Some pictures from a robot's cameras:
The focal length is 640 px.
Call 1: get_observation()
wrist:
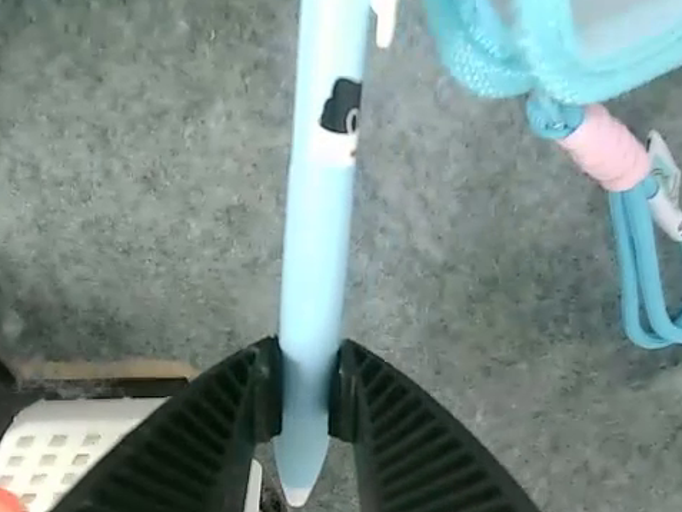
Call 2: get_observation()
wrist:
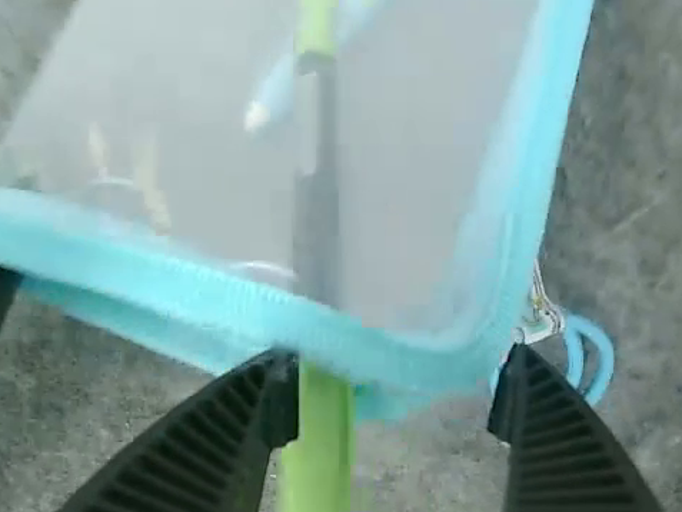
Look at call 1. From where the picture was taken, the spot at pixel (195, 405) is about 4 inches away.
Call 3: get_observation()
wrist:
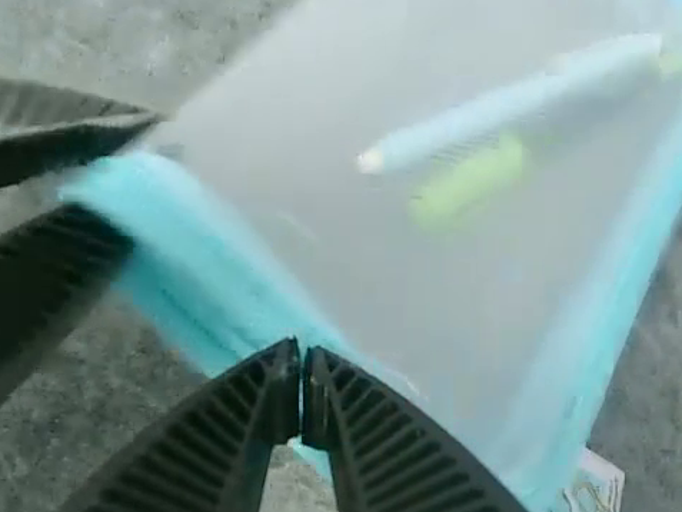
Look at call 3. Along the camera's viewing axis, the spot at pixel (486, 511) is 3 inches out.
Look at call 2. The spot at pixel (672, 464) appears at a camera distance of 10 inches.
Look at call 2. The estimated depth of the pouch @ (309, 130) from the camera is 9 inches.
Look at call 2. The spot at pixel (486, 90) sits 9 inches from the camera.
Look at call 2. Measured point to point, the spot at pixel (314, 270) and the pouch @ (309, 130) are 2 inches apart.
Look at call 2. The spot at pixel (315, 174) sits 9 inches from the camera.
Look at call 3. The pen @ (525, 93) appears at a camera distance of 9 inches.
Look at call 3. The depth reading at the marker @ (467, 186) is 9 inches.
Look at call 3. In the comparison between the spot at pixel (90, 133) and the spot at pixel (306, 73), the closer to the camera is the spot at pixel (90, 133).
